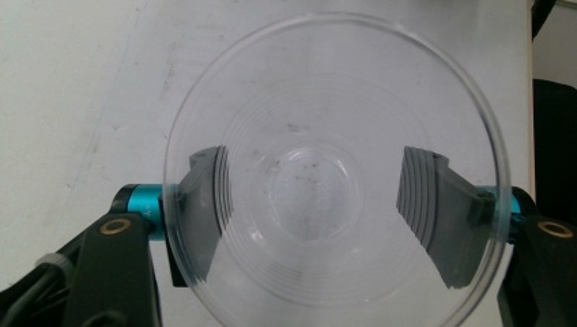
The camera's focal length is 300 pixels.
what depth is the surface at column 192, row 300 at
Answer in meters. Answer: 0.177 meters.
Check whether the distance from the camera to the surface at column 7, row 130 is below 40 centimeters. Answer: Yes.
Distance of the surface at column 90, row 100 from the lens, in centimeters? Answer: 21.3 centimeters.
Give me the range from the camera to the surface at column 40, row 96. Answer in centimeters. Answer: 21.3 centimeters.
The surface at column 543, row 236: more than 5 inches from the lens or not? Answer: No.
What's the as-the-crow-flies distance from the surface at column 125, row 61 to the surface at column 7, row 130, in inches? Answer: 3.7 inches.
